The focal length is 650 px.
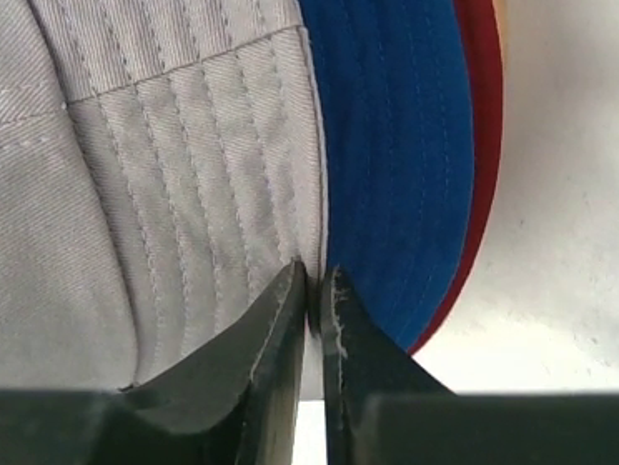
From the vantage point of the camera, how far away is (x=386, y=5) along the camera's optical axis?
158mm

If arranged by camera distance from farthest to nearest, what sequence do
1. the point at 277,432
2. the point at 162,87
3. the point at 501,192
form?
the point at 501,192, the point at 162,87, the point at 277,432

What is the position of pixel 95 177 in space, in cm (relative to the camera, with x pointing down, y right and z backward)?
(-1.2, -4.6, -14.3)

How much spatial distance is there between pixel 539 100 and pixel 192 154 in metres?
0.138

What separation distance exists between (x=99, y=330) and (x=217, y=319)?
0.028m

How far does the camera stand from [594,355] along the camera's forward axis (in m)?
0.237

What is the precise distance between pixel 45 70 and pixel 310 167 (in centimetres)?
6.0

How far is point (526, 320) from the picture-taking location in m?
0.259

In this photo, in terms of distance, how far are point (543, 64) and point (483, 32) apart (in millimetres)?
72

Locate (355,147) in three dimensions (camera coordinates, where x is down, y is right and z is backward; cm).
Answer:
(-2.2, 1.2, -16.9)

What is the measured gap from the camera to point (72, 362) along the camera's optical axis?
15.1cm

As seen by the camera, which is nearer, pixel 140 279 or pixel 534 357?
pixel 140 279

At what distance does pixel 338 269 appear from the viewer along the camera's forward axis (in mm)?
142

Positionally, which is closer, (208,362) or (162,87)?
(208,362)

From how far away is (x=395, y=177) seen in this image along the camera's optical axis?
17.2 cm

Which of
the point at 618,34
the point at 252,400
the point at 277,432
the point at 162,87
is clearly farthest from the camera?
the point at 618,34

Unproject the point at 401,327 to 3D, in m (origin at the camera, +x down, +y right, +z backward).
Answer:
(0.027, 0.026, -0.186)

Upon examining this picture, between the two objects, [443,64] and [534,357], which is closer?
[443,64]

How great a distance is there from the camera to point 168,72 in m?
0.143

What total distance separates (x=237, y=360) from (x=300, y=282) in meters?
0.050

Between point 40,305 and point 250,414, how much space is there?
85 mm

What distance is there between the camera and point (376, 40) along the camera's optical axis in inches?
6.32

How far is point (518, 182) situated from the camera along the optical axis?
9.65 inches
